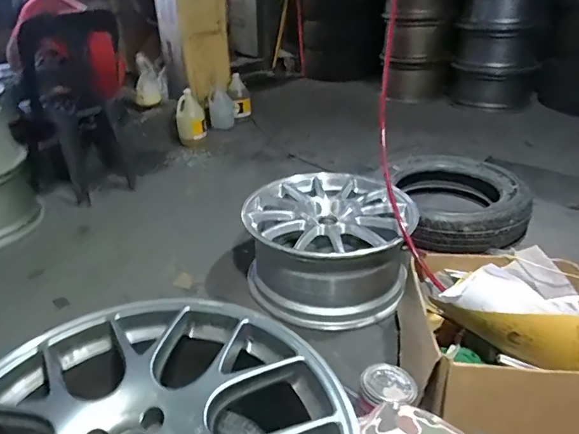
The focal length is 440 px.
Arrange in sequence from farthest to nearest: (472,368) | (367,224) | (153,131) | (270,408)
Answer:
(153,131) → (367,224) → (270,408) → (472,368)

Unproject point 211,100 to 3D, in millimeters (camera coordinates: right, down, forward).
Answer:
(-494, -737, 2772)

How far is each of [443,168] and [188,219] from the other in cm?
107.3

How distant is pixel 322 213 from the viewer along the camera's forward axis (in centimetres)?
136.3

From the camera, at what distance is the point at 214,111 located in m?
2.777

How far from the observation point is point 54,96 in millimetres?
1941

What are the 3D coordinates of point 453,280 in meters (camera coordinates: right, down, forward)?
(0.400, 0.155, 1.116)

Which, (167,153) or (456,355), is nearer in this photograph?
(456,355)

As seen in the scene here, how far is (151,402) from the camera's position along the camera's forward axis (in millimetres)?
551

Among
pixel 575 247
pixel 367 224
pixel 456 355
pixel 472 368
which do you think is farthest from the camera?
pixel 575 247

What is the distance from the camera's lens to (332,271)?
115.5cm

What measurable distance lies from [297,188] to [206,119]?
1.392 metres

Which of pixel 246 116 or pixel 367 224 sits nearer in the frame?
pixel 367 224

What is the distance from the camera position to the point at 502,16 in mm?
2442

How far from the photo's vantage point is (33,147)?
1.925 m

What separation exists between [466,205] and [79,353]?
156.1 centimetres

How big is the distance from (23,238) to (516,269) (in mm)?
1758

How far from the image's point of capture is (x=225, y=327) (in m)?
0.691

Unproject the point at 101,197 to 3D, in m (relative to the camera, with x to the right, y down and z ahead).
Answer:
(-0.829, -0.085, 1.895)

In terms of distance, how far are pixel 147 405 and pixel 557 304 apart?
0.717 m

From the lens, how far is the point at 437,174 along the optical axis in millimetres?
1772

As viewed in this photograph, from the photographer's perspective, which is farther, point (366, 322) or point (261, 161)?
point (261, 161)

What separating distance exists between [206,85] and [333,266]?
77.93 inches
